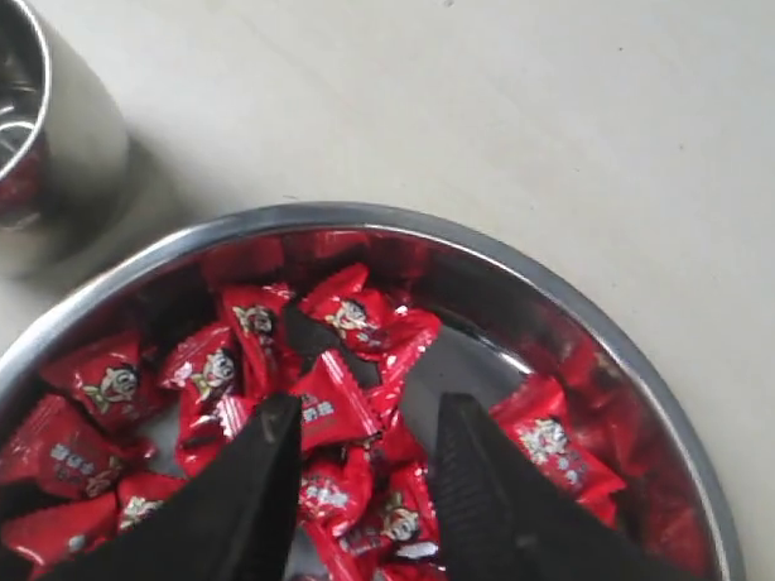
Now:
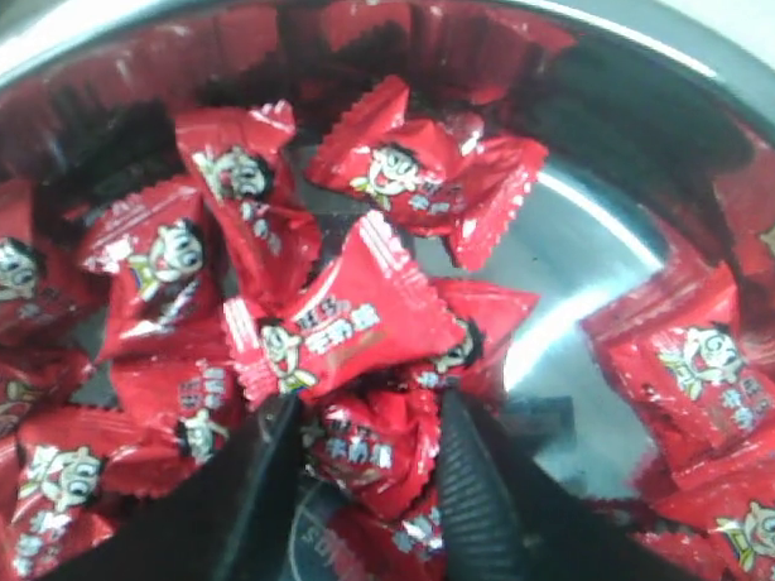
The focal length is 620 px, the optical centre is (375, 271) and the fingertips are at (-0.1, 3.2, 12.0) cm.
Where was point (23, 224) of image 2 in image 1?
[132, 355]
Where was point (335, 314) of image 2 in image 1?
[308, 404]
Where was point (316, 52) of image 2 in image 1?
[305, 254]
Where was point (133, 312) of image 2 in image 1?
[196, 409]
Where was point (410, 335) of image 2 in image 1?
[351, 421]
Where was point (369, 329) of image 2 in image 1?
[327, 415]
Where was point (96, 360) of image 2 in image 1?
[157, 445]
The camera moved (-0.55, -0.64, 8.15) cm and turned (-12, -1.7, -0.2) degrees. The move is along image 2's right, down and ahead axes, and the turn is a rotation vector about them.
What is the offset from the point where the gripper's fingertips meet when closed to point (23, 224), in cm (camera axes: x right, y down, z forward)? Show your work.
In image 1: (132, 355)
Lens distortion: small
With the camera's turn undone = (132, 355) rotated by (12, 1.7, 0.2) degrees = (154, 224)
Disparity in x = 154 - 23 = 131 px
Pixels from centre = 154 - 375 = -221 px
Depth = (focal length * move right - pixels from centre * move ahead) / disparity = (620 * (-0.55) - (-221) * 8.15) / 131 = (-341 - (-1801.15)) / 131 = 1460.15 / 131 = 11.1 cm
Right of the camera = (x - centre x) * depth / focal length = (23 - 375) * 11.1 / 620 = -6.3 cm
Down from the camera = (y - centre y) * depth / focal length = (224 - 271) * 11.1 / 620 = -0.8 cm
Offset = (right, down, depth) - fingertips = (-6.3, -0.8, 11.1) - (-0.1, 3.2, 12.0) = (-6.2, -4.0, -0.9) cm
Would closing now pinch that exact spot? no
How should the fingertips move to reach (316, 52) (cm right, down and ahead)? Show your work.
In image 1: (305, 254)
Lens distortion: small
With the camera's turn undone = (305, 254) rotated by (12, 1.7, 0.2) degrees = (322, 121)
Disparity in y = 121 - 52 = 69 px
Pixels from centre = 121 - 271 = -150 px
Depth = (focal length * move down - pixels from centre * move ahead) / disparity = (620 * (-0.64) - (-150) * 8.15) / 69 = (-396.8 - (-1222.5)) / 69 = 825.7 / 69 = 12.0 cm
Right of the camera = (x - centre x) * depth / focal length = (316 - 375) * 12.0 / 620 = -1.1 cm
Down from the camera = (y - centre y) * depth / focal length = (52 - 271) * 12.0 / 620 = -4.2 cm
Offset = (right, down, depth) - fingertips = (-1.1, -4.2, 12.0) - (-0.1, 3.2, 12.0) = (-1.0, -7.4, 0.0) cm
Would closing now pinch that exact spot? no
